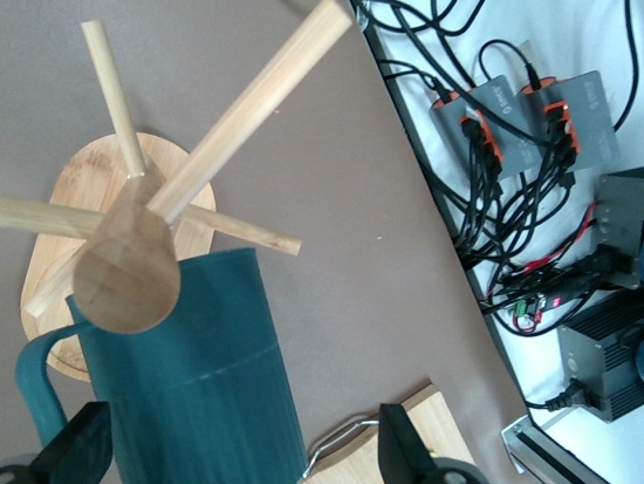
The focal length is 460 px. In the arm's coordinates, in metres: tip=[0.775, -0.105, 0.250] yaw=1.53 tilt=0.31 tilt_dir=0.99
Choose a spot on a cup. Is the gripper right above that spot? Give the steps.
Cup: pixel (201, 382)
Spot straight below the gripper: (244, 429)
Error right in the picture ≈ -0.014 m
Error up in the picture ≈ 0.025 m
Picture right, in the arm's axes = (cos(yaw), sin(yaw)) = (cos(1.53), sin(1.53)) = (0.041, 0.999)
Picture up, in the arm's axes = (-sin(yaw), cos(yaw)) = (-0.999, 0.041)
Move = error right × picture right + error up × picture up = -0.014 × (0.041, 0.999) + 0.025 × (-0.999, 0.041) = (-0.026, -0.013) m
Goal = tip + move = (0.775, -0.105) + (-0.026, -0.013) = (0.749, -0.118) m
Distance to move = √((-0.026)² + (-0.013)²) = 0.029 m
Lined up (within 0.02 m)? 0.029 ≥ 0.02, so no
